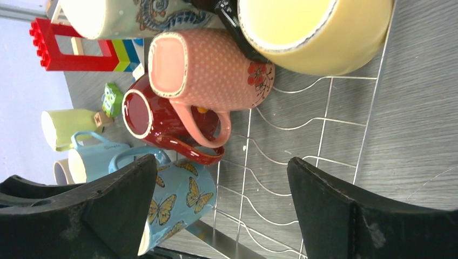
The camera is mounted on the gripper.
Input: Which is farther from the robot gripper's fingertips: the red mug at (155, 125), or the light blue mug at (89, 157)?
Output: the light blue mug
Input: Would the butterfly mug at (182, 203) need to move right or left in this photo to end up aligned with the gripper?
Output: right
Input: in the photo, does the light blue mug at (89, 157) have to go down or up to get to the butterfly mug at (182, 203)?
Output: down
